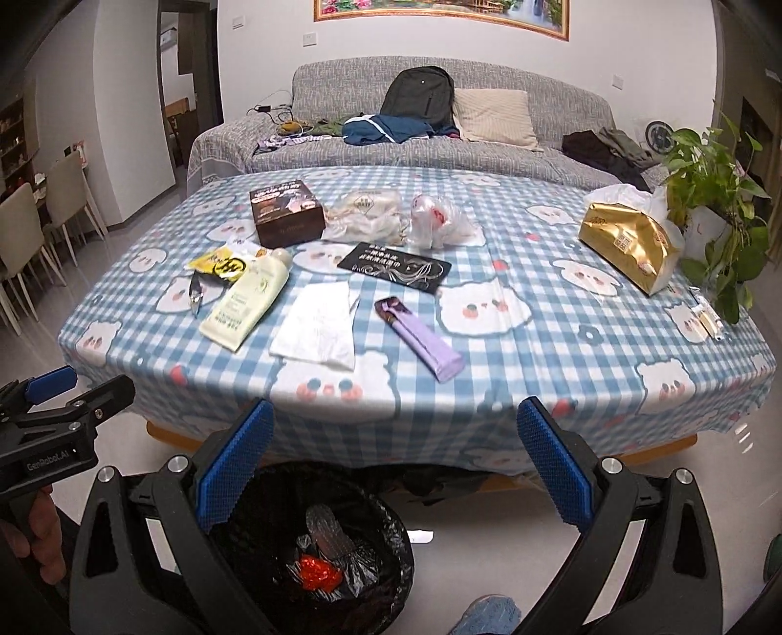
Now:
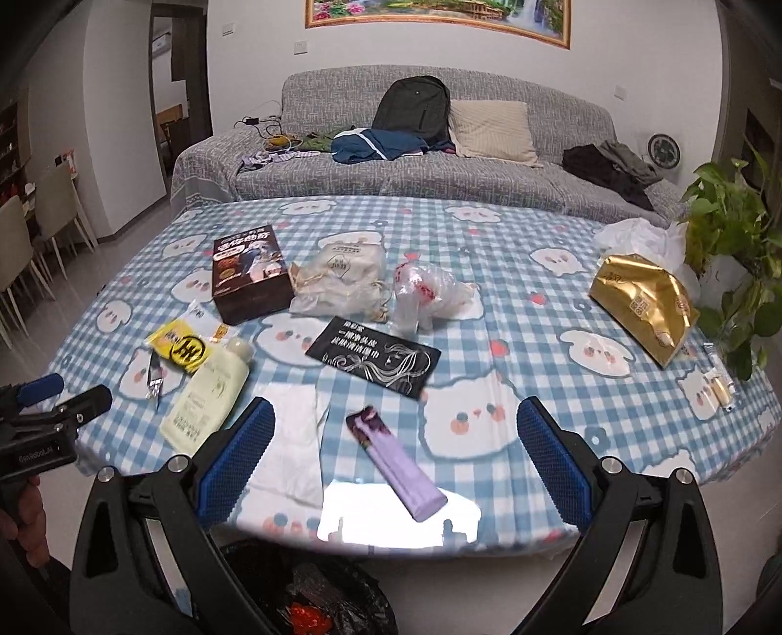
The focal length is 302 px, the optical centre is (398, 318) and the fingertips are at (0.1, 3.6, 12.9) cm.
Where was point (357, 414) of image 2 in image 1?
[384, 300]
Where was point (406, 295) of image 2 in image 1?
[423, 213]
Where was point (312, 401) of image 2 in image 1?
[345, 292]
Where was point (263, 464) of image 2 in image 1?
[301, 339]
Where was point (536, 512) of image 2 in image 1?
[543, 380]
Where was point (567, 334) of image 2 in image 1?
[559, 262]
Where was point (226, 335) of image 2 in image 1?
[265, 256]
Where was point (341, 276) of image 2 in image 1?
[366, 213]
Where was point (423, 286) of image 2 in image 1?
[435, 210]
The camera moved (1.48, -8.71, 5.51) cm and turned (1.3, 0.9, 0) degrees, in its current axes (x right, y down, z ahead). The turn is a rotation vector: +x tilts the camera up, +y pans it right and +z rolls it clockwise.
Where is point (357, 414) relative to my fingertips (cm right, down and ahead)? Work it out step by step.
Match in image 1: (384, 300)
Lens distortion: small
With the camera's turn undone = (384, 300) rotated by (-1.3, -0.9, 0) degrees = (379, 307)
Shift in y = 307 - 414 = -107 px
Pixels from centre = 307 - 318 = -11 px
Depth = (focal length * move down - pixels from centre * move ahead) / shift = (302 * (-8.71) - (-11) * 5.51) / (-107) = (-2630.42 - (-60.61)) / (-107) = -2569.81 / (-107) = 24.0 cm
Right of the camera ~ -3.4 cm
Down from the camera ~ 8.0 cm
From the fingertips = (right, down, depth) - fingertips = (-3.4, 8.0, 24.0) - (0.1, 3.6, 12.9) = (-3.5, 4.4, 11.1) cm
Between the fingers? no
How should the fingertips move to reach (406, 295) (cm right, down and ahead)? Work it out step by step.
Match in image 1: (423, 213)
Lens distortion: too large to triangulate
Depth ~ 26.7 cm
Right of the camera = (x - centre x) * depth / focal length = (406 - 398) * 26.7 / 302 = 0.7 cm
Down from the camera = (y - centre y) * depth / focal length = (295 - 318) * 26.7 / 302 = -2.0 cm
From the fingertips = (right, down, depth) - fingertips = (0.7, -2.0, 26.7) - (0.1, 3.6, 12.9) = (0.6, -5.6, 13.8) cm
Between the fingers? no
